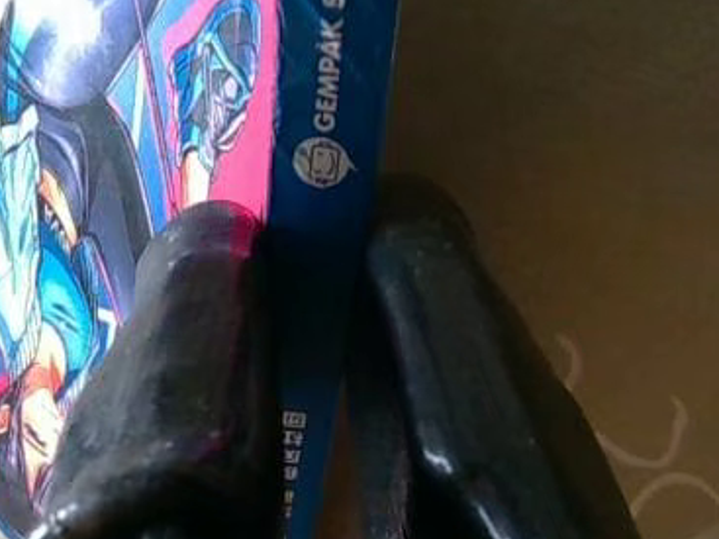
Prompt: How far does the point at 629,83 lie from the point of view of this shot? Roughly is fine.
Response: 0.09 m

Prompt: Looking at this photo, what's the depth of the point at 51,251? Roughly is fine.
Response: 0.18 m

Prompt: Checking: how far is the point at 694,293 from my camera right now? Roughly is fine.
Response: 0.09 m

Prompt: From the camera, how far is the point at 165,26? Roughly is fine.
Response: 0.12 m

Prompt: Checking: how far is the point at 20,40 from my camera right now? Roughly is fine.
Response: 0.18 m

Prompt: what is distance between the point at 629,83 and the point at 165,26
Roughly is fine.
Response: 0.07 m

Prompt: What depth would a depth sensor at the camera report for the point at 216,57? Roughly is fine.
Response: 0.10 m

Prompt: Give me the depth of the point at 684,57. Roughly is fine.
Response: 0.09 m

